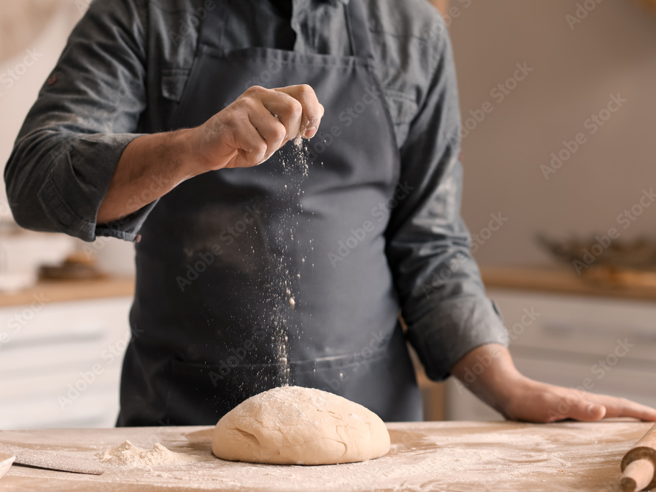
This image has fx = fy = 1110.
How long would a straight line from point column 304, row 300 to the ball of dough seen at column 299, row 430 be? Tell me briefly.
Best guess: 0.24 m.
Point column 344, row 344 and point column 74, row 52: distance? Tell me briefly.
~0.53 m
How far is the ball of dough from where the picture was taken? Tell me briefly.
It's about 1.28 m away.
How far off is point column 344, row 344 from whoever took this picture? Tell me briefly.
That's 1.51 m.
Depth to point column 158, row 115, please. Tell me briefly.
That's 1.50 m.
